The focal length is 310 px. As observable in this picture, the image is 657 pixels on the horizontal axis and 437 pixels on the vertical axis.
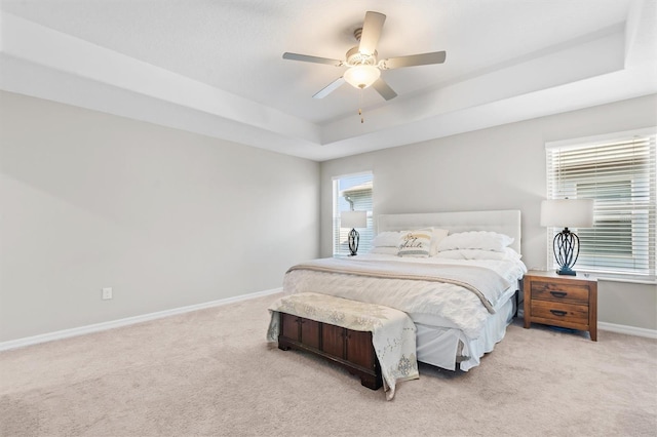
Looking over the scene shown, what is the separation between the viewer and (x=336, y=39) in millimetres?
2758

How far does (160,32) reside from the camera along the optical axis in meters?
2.66

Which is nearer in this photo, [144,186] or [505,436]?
[505,436]

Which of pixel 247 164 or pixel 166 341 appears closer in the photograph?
pixel 166 341

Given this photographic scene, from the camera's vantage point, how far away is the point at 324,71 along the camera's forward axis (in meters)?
3.32

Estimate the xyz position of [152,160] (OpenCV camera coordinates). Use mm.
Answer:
(-2260, -745, 4043)

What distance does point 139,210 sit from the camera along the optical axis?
12.8 ft

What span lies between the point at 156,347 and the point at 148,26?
2.85m

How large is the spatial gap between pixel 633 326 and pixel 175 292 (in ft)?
17.4

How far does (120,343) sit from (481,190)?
4631mm

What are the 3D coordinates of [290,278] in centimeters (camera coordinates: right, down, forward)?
(-43, 67, 353)

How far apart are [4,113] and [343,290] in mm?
3674

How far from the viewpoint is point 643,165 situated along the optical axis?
3295mm

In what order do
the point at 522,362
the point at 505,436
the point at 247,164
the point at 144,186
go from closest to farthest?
the point at 505,436, the point at 522,362, the point at 144,186, the point at 247,164

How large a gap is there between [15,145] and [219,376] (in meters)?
3.03

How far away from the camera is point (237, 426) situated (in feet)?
5.95

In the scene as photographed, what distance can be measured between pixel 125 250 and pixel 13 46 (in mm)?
2188

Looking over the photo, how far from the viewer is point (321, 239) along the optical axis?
6.38 metres

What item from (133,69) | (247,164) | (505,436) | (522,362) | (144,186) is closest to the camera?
(505,436)

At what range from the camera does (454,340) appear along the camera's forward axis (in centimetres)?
228

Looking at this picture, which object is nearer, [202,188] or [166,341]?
[166,341]

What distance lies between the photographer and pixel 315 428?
70.2 inches

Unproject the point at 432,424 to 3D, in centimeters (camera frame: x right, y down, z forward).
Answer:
(60, 118, 180)
